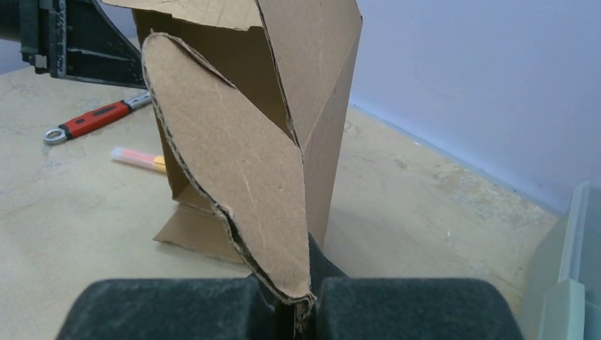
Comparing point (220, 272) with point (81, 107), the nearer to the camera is point (220, 272).
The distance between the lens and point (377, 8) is 53.5 cm.
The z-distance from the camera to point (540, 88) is 43.6 cm.
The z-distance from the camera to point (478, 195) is 48.0 cm.
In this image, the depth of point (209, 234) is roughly 40.3 cm.
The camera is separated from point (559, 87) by 42.1 cm.
